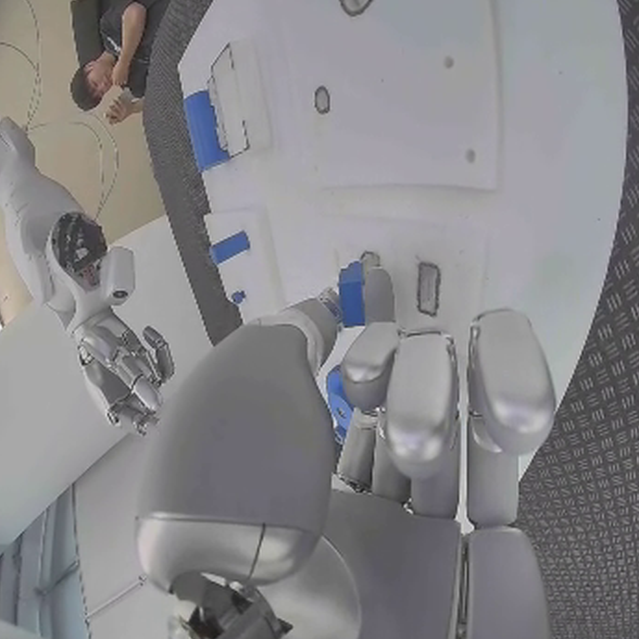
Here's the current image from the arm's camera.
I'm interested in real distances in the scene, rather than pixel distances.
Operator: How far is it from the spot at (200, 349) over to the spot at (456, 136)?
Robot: 1674 millimeters
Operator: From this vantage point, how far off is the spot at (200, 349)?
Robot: 1524 millimeters
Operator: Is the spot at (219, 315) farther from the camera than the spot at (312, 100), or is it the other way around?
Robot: The spot at (219, 315)
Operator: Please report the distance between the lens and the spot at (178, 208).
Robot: 438 millimeters
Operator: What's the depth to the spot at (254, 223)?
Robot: 213 millimeters
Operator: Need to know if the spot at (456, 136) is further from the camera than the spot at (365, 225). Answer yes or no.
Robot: No
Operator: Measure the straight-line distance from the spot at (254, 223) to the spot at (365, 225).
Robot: 116 millimeters
